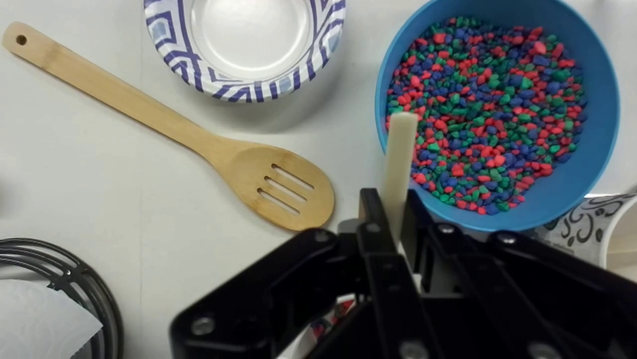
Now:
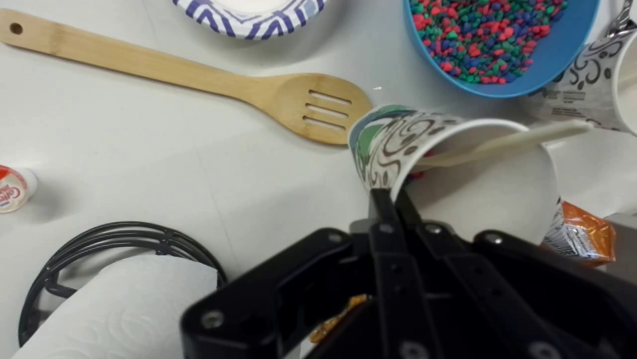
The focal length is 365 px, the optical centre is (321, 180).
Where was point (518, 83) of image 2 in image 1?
[499, 218]
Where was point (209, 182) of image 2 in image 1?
[142, 227]
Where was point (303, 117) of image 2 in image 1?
[258, 190]
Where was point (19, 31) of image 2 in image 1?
[23, 42]
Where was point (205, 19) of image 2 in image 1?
[178, 69]
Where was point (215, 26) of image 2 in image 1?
[186, 77]
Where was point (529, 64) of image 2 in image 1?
[520, 201]
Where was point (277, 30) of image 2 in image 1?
[246, 96]
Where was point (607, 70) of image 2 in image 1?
[599, 230]
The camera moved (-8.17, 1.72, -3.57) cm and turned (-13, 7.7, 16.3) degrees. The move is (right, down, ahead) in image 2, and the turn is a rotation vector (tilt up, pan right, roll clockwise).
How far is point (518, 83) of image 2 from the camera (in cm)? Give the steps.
Match in image 1: (499, 218)
Lens distortion: small
With the camera's turn undone = (499, 218) rotated by (13, -7.7, -16.3) degrees = (436, 93)
Disparity in x = 436 - 518 = -82 px
Pixels from centre = 436 - 321 = 115 px
Depth = (focal length · move right - pixels from centre · move ahead) / disparity = (365 · (-8.17) - 115 · (-3.57)) / (-82) = (-2982.05 - (-410.55)) / (-82) = -2571.5 / (-82) = 31.4 cm
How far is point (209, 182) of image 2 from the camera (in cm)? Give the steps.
Match in image 1: (142, 227)
Lens distortion: small
With the camera's turn undone = (142, 227) rotated by (13, -7.7, -16.3) degrees = (92, 204)
Disparity in x = 92 - 209 = -117 px
Pixels from centre = 92 - 321 = -229 px
Depth = (focal length · move right - pixels from centre · move ahead) / disparity = (365 · (-8.17) - (-229) · (-3.57)) / (-117) = (-2982.05 - 817.53) / (-117) = -3799.58 / (-117) = 32.5 cm
